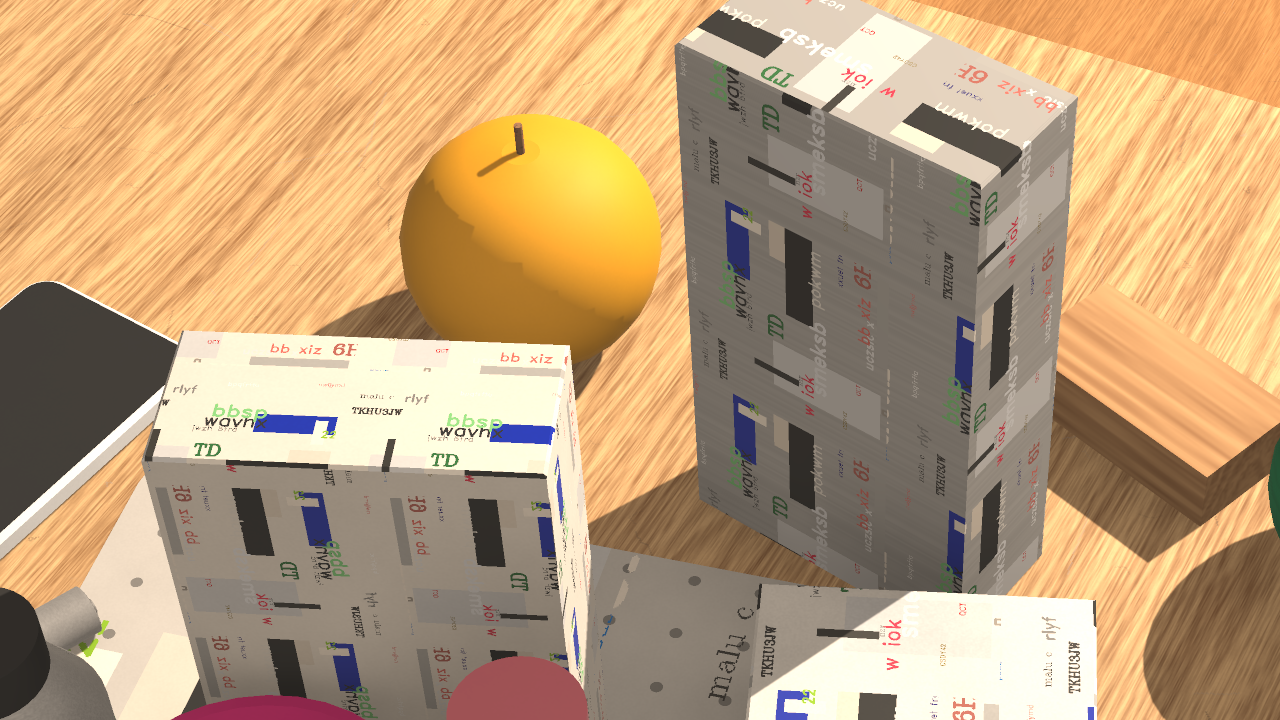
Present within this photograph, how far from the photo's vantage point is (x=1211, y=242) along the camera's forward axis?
85.6cm

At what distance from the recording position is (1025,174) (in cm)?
64.6

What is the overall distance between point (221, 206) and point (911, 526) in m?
0.280

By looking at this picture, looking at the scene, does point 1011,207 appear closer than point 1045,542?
Yes

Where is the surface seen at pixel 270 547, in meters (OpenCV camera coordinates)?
(-0.082, 0.042, 0.610)

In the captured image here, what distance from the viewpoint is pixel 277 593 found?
62.1cm

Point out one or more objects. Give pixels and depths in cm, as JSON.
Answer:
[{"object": "block", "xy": [1161, 405], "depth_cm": 78.0}]

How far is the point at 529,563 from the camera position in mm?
604

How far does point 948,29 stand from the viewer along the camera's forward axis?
93.5 centimetres

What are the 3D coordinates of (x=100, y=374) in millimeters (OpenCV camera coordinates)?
(-162, 4, 829)

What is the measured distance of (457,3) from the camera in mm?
960

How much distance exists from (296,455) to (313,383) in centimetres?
2.1

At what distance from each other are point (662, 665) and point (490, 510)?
6.66 inches

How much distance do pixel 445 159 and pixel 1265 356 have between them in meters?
0.250

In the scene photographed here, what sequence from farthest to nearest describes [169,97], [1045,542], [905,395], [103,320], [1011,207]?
[169,97], [103,320], [1045,542], [905,395], [1011,207]

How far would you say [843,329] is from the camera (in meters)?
0.697

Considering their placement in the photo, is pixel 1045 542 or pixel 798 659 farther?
pixel 1045 542

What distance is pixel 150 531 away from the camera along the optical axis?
2.604 feet
